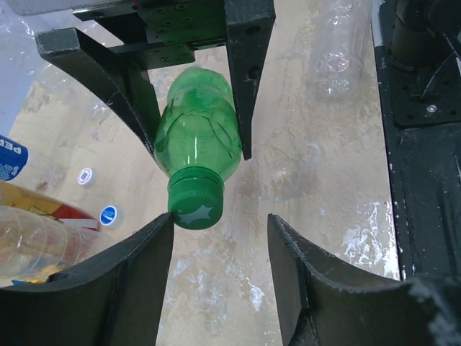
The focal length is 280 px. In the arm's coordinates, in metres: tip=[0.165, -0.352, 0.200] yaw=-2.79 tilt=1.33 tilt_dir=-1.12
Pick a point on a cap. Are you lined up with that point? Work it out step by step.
Cap: at (196, 187)
Going straight down, the gripper lands at: (219, 221)
Gap right in the image ≈ -0.007 m
Gap up in the image ≈ 0.014 m
Image right, in the arm's axes = (cos(yaw), sin(yaw)) = (cos(-2.79), sin(-2.79)) = (-0.939, -0.344)
Image up, in the arm's axes = (-sin(yaw), cos(yaw)) = (0.344, -0.939)
Move = gap right × image right + gap up × image up = -0.007 × (-0.939, -0.344) + 0.014 × (0.344, -0.939) = (0.011, -0.011) m
New position = tip + move = (0.165, -0.352) + (0.011, -0.011) = (0.176, -0.363) m
Length of the move = √(0.011² + (-0.011)²) = 0.016 m
Lined up (within 0.02 m)? 0.016 < 0.02, so yes
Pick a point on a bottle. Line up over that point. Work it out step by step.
Bottle: at (197, 145)
Going straight down, the gripper lands at: (219, 221)
Gap right in the image ≈ -0.013 m
Gap up in the image ≈ 0.046 m
Image right, in the arm's axes = (cos(yaw), sin(yaw)) = (cos(-2.79), sin(-2.79)) = (-0.939, -0.344)
Image up, in the arm's axes = (-sin(yaw), cos(yaw)) = (0.344, -0.939)
Move = gap right × image right + gap up × image up = -0.013 × (-0.939, -0.344) + 0.046 × (0.344, -0.939) = (0.028, -0.039) m
New position = tip + move = (0.165, -0.352) + (0.028, -0.039) = (0.193, -0.391) m
Length of the move = √(0.028² + (-0.039)²) = 0.048 m
Lined up to begin with (within 0.02 m)? 0.048 ≥ 0.02, so no
